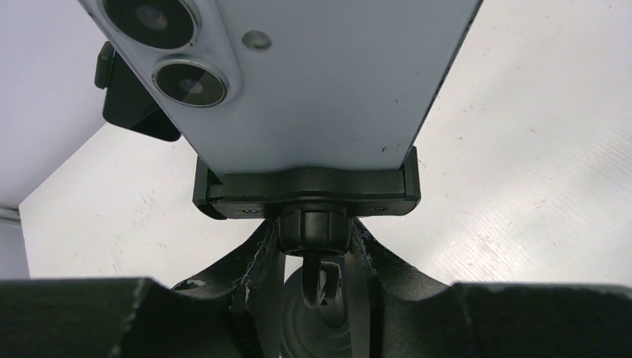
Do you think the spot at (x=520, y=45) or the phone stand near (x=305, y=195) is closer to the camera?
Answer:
phone stand near (x=305, y=195)
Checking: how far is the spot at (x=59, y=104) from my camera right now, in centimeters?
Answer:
58.9
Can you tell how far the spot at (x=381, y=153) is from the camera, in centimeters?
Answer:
10.5
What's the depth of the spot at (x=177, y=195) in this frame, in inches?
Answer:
20.1
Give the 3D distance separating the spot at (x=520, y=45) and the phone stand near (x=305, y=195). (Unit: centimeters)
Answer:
40.8
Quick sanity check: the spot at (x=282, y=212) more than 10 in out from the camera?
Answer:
no
